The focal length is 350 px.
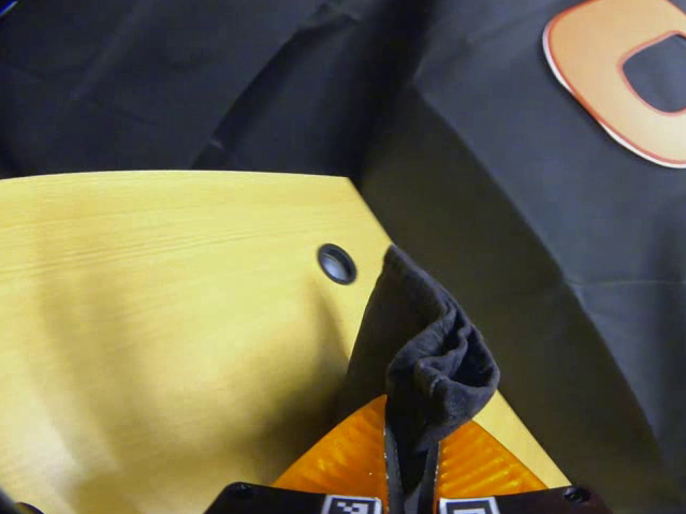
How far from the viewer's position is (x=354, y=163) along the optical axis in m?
0.540

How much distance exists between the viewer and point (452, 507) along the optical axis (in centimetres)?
5.8

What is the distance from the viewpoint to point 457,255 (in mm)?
430

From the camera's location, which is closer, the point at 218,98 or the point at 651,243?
the point at 651,243

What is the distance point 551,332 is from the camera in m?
0.357

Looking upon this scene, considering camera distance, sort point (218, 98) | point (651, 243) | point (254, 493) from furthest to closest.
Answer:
point (218, 98) → point (651, 243) → point (254, 493)

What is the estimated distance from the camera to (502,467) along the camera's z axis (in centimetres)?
7.7

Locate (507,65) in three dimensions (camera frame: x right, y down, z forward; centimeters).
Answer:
(18.4, -27.4, 32.7)

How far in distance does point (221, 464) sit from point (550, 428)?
0.458m

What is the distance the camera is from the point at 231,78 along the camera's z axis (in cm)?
50.2

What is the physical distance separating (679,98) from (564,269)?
11.88 inches

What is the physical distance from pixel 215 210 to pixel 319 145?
0.262 m

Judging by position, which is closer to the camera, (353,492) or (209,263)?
(353,492)

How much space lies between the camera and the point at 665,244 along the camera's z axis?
0.262 meters

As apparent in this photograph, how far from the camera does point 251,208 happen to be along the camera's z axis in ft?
1.376

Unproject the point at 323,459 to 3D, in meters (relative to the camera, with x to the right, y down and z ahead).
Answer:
(-0.010, 0.072, 0.092)

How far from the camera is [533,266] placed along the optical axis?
36.2 cm

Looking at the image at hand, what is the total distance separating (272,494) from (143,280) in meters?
0.266

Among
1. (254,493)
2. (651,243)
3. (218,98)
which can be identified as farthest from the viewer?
(218,98)

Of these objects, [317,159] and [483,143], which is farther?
[317,159]

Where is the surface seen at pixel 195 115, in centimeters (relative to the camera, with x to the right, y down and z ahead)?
(-28.5, -28.8, 54.4)

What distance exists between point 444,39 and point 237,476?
0.582 metres

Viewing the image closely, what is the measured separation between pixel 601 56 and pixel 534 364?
0.471 metres
